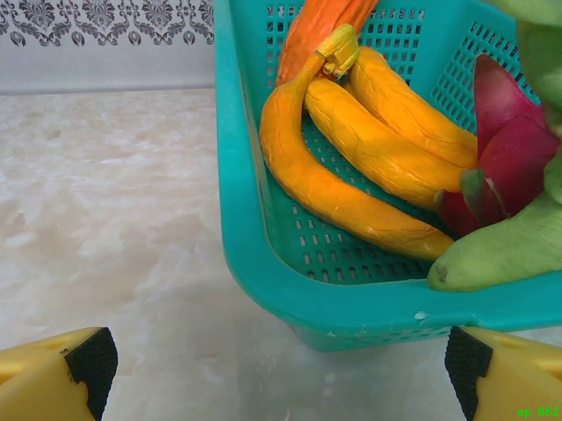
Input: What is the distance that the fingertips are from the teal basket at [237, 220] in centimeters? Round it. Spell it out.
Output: Four centimetres.
